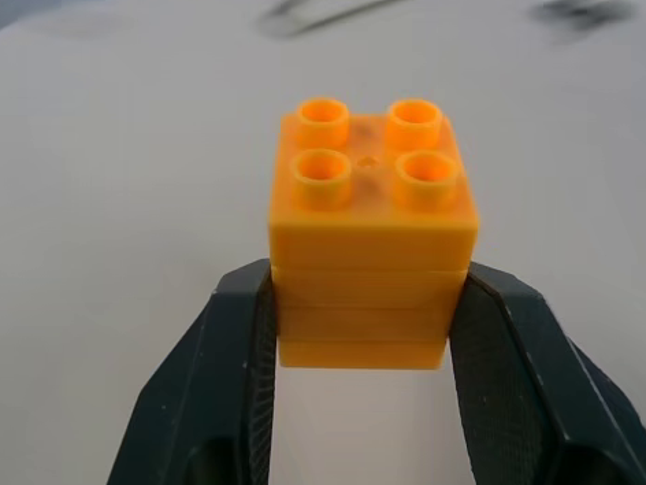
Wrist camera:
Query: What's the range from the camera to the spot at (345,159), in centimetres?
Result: 8 cm
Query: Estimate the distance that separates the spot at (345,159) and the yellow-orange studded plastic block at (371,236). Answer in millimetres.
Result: 13 mm
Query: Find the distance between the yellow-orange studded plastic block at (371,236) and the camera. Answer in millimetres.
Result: 81 mm
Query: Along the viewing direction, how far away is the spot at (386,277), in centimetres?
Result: 9 cm
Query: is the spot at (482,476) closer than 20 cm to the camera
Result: Yep
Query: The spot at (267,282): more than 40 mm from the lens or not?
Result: Yep
